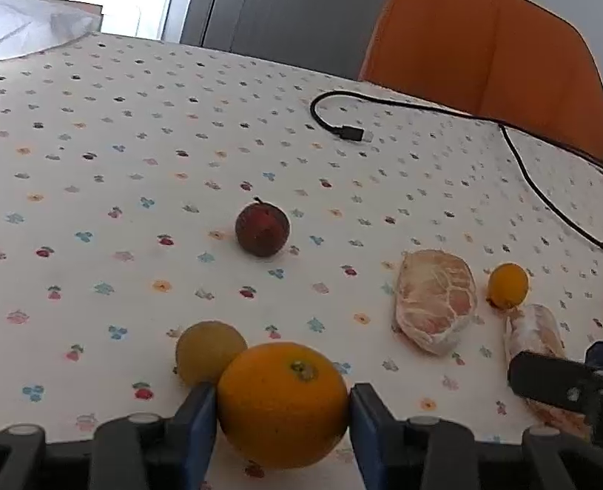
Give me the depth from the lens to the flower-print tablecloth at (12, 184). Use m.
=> 0.241
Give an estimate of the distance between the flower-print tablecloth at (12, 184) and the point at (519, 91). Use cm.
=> 80.4
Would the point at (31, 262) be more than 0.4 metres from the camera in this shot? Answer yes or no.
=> no
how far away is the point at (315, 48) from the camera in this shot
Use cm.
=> 173.7
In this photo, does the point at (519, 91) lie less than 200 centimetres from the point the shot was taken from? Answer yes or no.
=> yes
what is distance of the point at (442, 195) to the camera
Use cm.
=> 38.7
